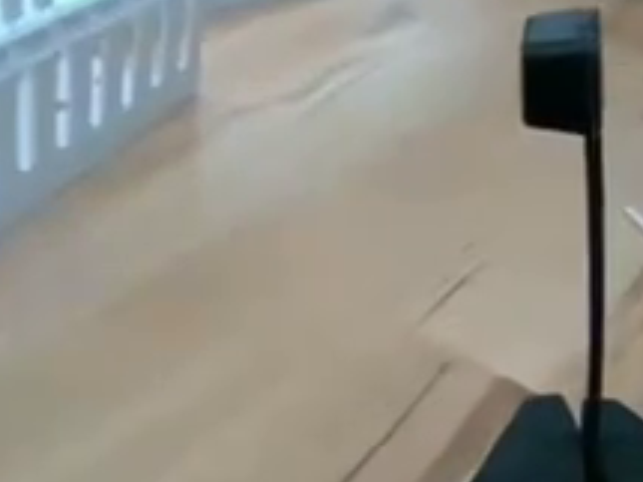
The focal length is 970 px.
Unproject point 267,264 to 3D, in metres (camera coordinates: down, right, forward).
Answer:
(0.006, -0.012, 0.246)

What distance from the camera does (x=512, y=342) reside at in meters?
0.23

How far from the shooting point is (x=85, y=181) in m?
0.27

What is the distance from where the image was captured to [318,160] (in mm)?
293

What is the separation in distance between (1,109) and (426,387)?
111mm

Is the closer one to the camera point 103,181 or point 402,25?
point 103,181

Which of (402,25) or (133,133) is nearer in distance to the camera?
(133,133)

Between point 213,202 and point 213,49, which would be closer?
point 213,202

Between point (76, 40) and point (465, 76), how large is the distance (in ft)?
0.52

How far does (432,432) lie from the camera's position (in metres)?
0.20

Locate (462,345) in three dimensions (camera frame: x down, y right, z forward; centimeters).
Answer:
(2.5, 3.4, 22.8)

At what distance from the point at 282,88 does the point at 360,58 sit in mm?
43

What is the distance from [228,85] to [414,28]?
9.6 centimetres

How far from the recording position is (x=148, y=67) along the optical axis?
0.28 metres

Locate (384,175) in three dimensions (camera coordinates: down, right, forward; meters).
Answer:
(-0.019, 0.019, 0.289)

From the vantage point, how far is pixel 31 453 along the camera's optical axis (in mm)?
190

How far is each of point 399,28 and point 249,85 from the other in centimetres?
8.4

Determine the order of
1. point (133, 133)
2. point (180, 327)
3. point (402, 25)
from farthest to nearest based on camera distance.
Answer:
point (402, 25), point (133, 133), point (180, 327)

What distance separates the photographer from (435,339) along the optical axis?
22.9 cm

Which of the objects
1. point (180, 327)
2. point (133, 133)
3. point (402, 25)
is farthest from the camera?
point (402, 25)

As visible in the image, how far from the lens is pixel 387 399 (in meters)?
0.21

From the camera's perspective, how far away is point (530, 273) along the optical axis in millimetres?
256

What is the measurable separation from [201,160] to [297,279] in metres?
0.06
